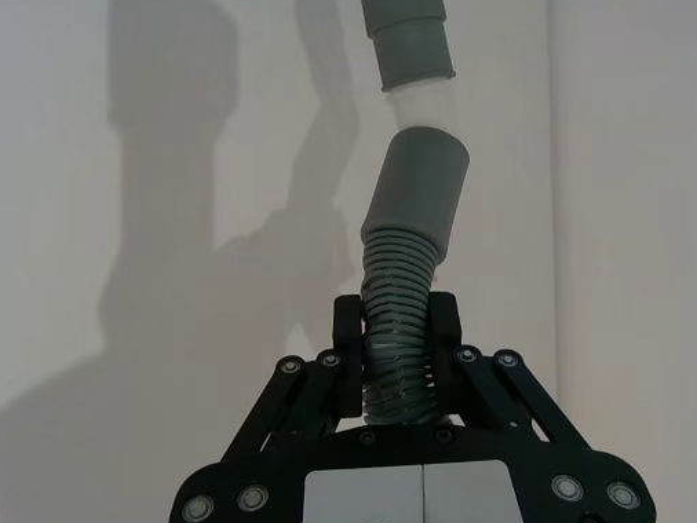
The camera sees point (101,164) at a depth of 22 cm.
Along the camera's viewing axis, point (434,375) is 15 cm out.
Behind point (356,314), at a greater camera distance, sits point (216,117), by 8 cm.
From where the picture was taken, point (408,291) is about 16 cm away.
